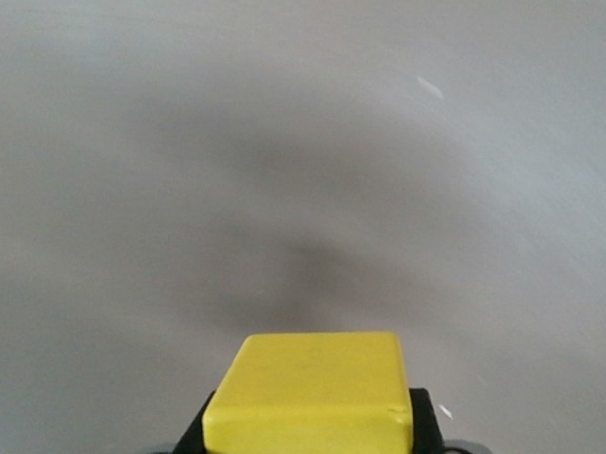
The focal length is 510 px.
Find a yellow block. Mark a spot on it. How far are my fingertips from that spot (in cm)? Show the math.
Where the fingertips would meet: pixel (318, 413), depth ≈ 16.4 cm
Yellow block: pixel (306, 420), depth ≈ 12.0 cm
Ahead = object depth - fingertip depth = 12.0 - 16.4 = -4.4 cm
Right of the fingertips ≈ 0.0 cm
Down from the fingertips ≈ -1.5 cm
Straight-line distance = √(ahead² + right² + down²) = √((-4.4)² + 0.0² + (-1.5)²) = 4.6 cm
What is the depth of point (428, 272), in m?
0.262
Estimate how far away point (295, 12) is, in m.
0.252
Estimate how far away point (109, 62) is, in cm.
26.9
